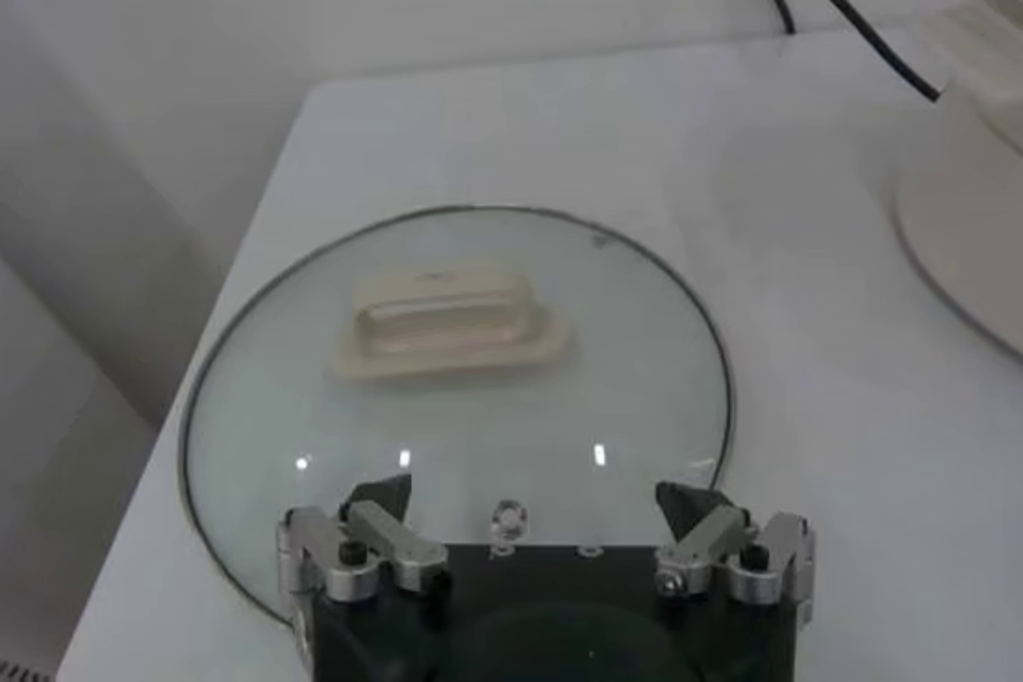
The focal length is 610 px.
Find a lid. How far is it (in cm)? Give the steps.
Pixel: (543, 432)
Opposite edges: (181, 441), (719, 345)
Span in the image = √((719 − 181)² + (441 − 345)²) = 546 px
Real span ≈ 28.1 cm
Distance from the camera = focal length × real span / span in the image = 610 × 28.1 / 546 = 31.4 cm
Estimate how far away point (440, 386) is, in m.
0.32
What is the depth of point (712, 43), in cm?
55.2
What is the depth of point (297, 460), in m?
0.29
